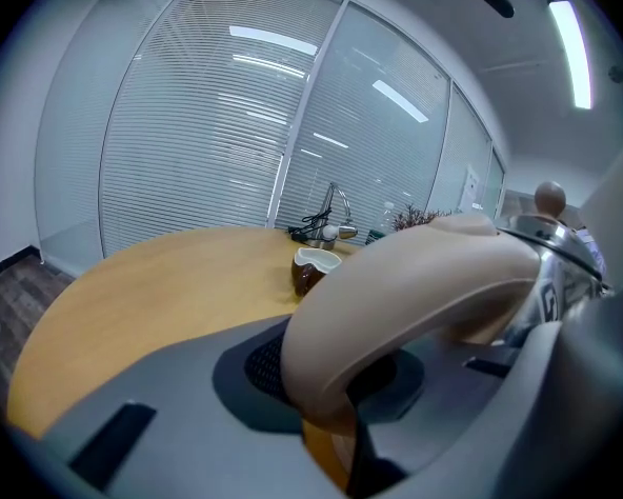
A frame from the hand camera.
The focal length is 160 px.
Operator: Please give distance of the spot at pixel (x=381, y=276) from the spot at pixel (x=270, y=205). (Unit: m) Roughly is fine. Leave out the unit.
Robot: 0.78
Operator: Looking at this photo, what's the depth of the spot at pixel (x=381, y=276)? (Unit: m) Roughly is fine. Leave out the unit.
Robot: 0.06
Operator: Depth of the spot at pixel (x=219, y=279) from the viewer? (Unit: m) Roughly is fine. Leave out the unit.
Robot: 0.26
